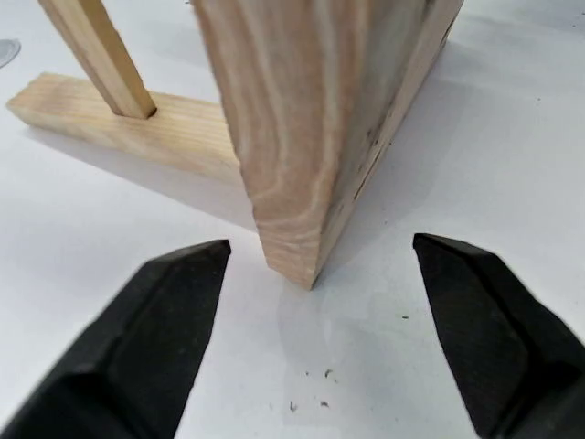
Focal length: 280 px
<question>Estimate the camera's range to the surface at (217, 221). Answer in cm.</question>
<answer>Maybe 17.1 cm.</answer>
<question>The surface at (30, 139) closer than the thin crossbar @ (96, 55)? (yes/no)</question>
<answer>No.</answer>
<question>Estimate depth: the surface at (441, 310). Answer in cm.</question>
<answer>8.2 cm, roughly.</answer>
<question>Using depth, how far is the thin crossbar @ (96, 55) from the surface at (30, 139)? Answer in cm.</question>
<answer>It's about 12.3 cm.</answer>
